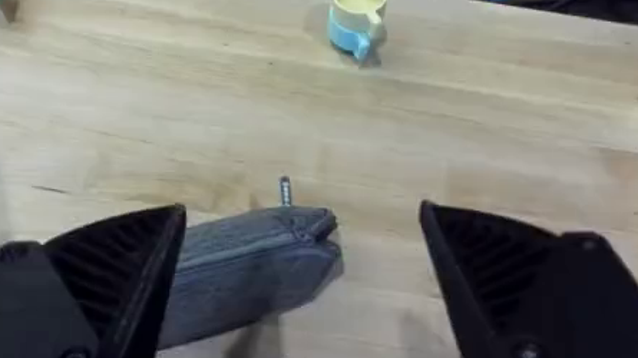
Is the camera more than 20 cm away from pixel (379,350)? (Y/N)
Y
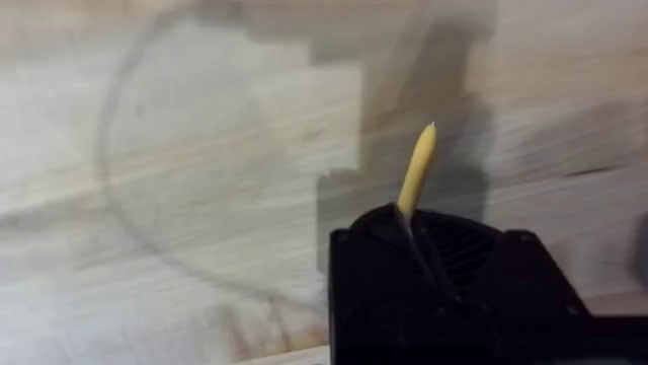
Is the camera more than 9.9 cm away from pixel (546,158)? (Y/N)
Y
